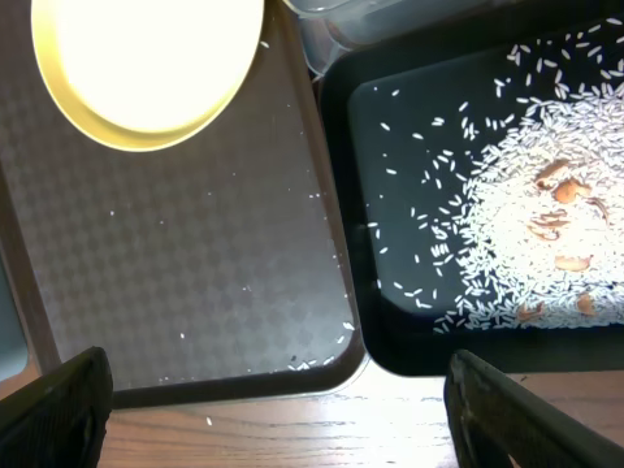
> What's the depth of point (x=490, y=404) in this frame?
84 mm
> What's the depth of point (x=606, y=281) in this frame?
252 mm
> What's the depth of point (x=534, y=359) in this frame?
255 mm
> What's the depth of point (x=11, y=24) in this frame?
321 mm
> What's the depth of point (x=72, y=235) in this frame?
339 mm
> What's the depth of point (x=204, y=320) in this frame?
320 mm
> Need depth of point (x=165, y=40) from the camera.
291 mm
